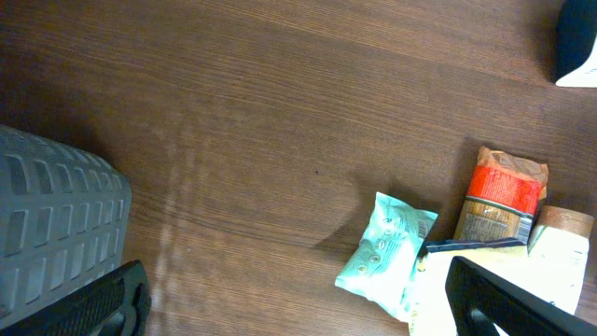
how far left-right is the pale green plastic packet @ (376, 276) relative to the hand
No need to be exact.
8 centimeters right
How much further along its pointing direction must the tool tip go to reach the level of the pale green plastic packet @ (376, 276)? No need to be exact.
18 centimeters
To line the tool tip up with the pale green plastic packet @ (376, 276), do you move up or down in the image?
Down
